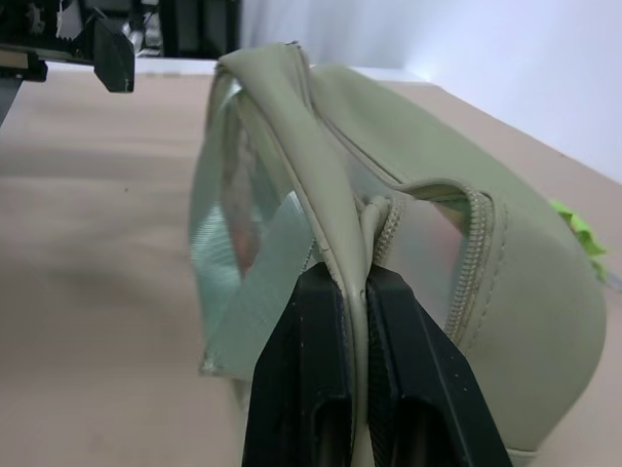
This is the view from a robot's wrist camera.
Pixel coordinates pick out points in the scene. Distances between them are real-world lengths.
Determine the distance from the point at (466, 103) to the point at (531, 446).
The segment joining the point at (466, 103) and the point at (531, 446) has a length of 80.8 centimetres.
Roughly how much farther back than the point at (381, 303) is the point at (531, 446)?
Along the depth axis, the point at (531, 446) lies beyond the point at (381, 303) by 4.6 centimetres.
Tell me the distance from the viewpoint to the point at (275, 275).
From the viewpoint of this photo, the point at (275, 275) is 11.5 centimetres away.
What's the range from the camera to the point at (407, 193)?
Relative to the camera, the point at (407, 193) sits at a depth of 11.0 centimetres.
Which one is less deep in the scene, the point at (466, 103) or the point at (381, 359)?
Checking the point at (466, 103) against the point at (381, 359), the one with less depth is the point at (381, 359).
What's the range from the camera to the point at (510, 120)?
The estimated depth of the point at (510, 120) from the camera is 73.1 centimetres.
